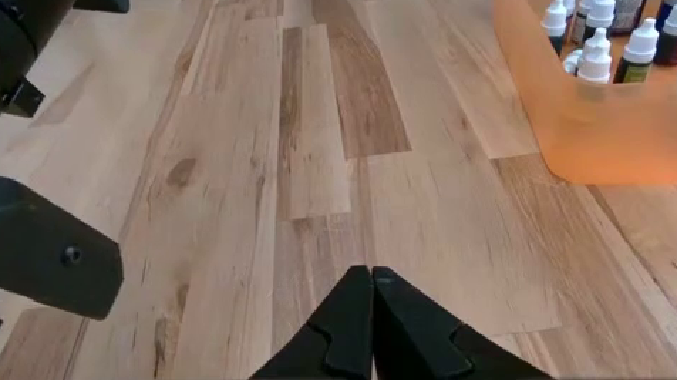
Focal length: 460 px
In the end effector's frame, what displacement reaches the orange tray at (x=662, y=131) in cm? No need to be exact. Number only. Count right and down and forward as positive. +16, -1, +13
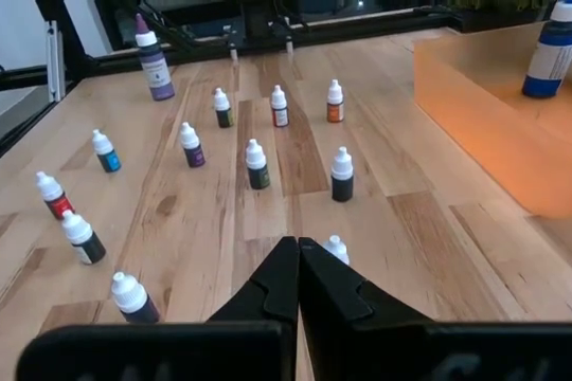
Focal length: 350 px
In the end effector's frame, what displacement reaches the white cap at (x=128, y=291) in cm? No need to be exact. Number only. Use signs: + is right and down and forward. -9, +7, +7
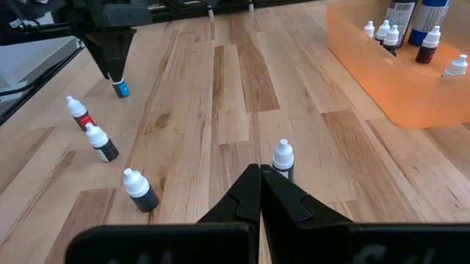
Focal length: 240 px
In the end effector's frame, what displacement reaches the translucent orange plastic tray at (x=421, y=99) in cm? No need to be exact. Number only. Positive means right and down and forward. +17, -1, +13
